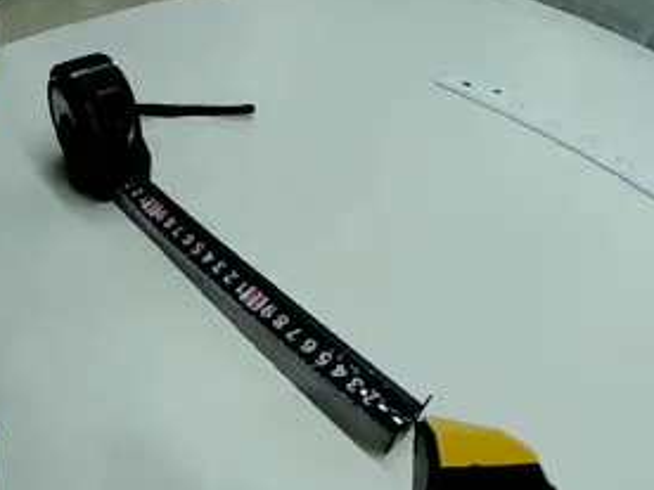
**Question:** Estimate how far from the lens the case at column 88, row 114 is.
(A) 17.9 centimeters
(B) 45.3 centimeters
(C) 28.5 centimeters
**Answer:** C

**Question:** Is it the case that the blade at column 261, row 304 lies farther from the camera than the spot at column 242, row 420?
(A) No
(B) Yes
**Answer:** B

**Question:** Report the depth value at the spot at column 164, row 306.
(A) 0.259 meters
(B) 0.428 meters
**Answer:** A

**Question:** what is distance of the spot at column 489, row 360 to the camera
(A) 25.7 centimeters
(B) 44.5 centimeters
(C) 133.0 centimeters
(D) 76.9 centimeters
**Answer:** A

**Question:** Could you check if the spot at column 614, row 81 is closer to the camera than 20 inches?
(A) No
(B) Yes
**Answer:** A

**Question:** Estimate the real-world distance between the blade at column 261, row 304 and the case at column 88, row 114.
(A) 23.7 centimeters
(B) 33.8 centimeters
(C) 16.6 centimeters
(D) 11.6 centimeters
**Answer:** C

